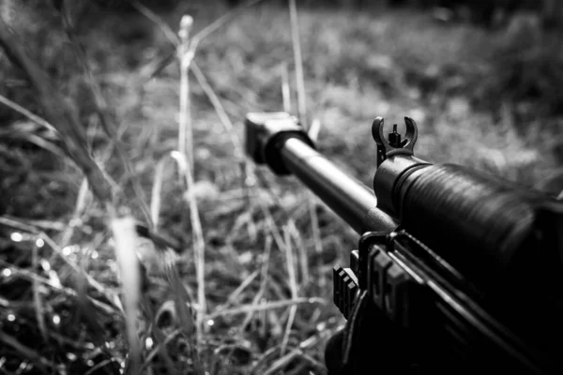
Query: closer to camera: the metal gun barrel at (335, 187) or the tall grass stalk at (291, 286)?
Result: The metal gun barrel
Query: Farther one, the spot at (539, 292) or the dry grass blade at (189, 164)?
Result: The dry grass blade at (189, 164)
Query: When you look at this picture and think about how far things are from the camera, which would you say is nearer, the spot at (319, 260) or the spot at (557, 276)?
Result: The spot at (557, 276)
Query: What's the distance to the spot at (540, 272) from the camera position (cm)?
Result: 35.2 cm
